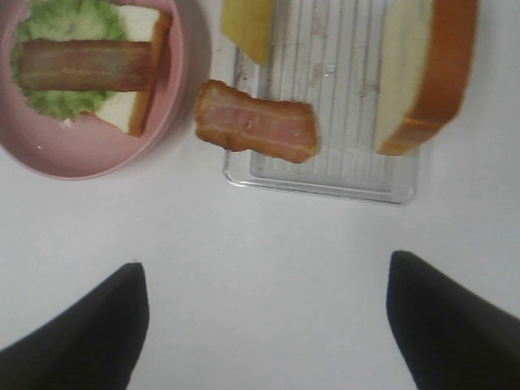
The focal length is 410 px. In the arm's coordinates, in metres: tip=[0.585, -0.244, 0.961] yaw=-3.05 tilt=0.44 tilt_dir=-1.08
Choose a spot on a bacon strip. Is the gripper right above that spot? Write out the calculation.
Bacon strip: at (239, 122)
Going straight down, the gripper lands at: (300, 229)
Offset right in the picture ≈ -0.040 m
Offset up in the picture ≈ 0.079 m
Picture right, in the arm's axes = (cos(yaw), sin(yaw)) = (cos(-3.05), sin(-3.05)) = (-0.996, -0.091)
Picture up, in the arm's axes = (-sin(yaw), cos(yaw)) = (0.091, -0.996)
Move = offset right × picture right + offset up × picture up = -0.040 × (-0.996, -0.091) + 0.079 × (0.091, -0.996) = (0.047, -0.075) m
Target = tip + move = (0.585, -0.244) + (0.047, -0.075) = (0.632, -0.319) m
Length of the move = √(0.047² + (-0.075)²) = 0.089 m
Lined up (within 0.02 m)? 0.089 ≥ 0.02, so no
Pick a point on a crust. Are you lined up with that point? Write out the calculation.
Crust: at (453, 24)
Going straight down, the gripper lands at: (300, 229)
Offset right in the picture ≈ 0.074 m
Offset up in the picture ≈ 0.102 m
Picture right, in the arm's axes = (cos(yaw), sin(yaw)) = (cos(-3.05), sin(-3.05)) = (-0.996, -0.091)
Picture up, in the arm's axes = (-sin(yaw), cos(yaw)) = (0.091, -0.996)
Move = offset right × picture right + offset up × picture up = 0.074 × (-0.996, -0.091) + 0.102 × (0.091, -0.996) = (-0.064, -0.108) m
Target = tip + move = (0.585, -0.244) + (-0.064, -0.108) = (0.521, -0.352) m
Length of the move = √((-0.064)² + (-0.108)²) = 0.126 m
Lined up (within 0.02 m)? 0.126 ≥ 0.02, so no
